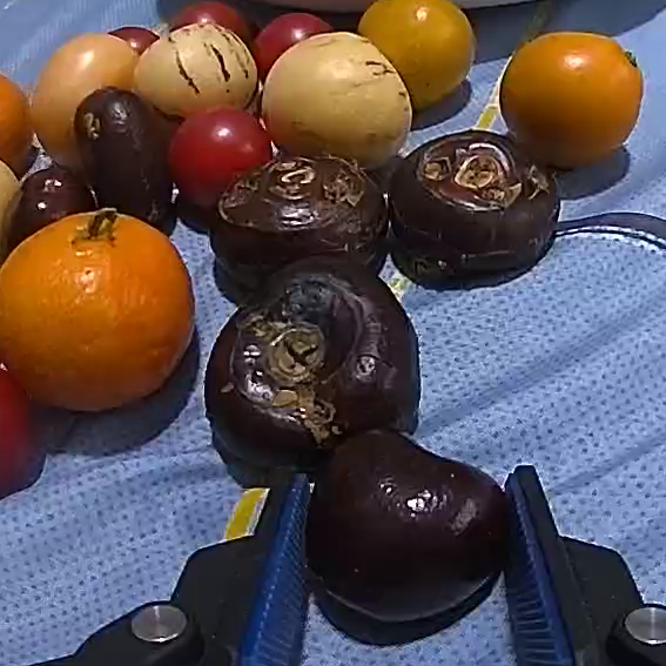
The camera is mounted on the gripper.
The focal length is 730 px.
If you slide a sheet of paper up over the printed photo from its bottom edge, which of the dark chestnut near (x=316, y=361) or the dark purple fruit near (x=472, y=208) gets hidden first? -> the dark chestnut
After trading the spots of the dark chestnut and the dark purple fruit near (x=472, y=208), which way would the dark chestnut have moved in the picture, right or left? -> right
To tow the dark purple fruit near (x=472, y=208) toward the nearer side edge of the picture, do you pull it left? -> no
